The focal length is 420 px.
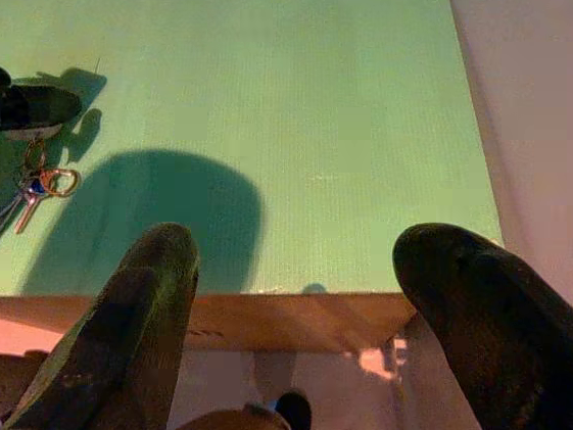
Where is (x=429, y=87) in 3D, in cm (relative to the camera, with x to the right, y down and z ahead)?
(9.7, -8.6, 28.2)

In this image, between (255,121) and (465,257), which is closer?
(465,257)

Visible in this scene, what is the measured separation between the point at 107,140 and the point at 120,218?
6.6 centimetres

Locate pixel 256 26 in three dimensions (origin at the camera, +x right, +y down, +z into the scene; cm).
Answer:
(-2.4, -15.1, 33.1)

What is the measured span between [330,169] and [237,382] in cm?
50.0

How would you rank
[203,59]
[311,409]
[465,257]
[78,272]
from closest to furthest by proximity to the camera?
[465,257] < [78,272] < [203,59] < [311,409]

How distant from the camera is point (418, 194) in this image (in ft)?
0.821

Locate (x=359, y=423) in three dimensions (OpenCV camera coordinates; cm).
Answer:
(10.6, 30.4, 60.3)

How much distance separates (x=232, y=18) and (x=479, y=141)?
0.216 m

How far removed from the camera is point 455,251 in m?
0.082

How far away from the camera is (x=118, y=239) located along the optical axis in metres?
0.266

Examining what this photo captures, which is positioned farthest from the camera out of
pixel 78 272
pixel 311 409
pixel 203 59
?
pixel 311 409

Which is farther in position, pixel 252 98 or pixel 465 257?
pixel 252 98

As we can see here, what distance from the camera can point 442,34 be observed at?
0.301 meters

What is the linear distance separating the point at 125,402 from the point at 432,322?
0.065 metres

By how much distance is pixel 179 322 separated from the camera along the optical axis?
0.271 ft

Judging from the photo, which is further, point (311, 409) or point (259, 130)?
point (311, 409)

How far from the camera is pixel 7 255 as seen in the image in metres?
0.273

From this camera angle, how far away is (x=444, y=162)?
25.6 centimetres

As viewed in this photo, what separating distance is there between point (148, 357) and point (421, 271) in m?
0.060

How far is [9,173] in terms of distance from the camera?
30.3cm

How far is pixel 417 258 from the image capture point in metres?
0.094

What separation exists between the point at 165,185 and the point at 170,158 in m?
0.021
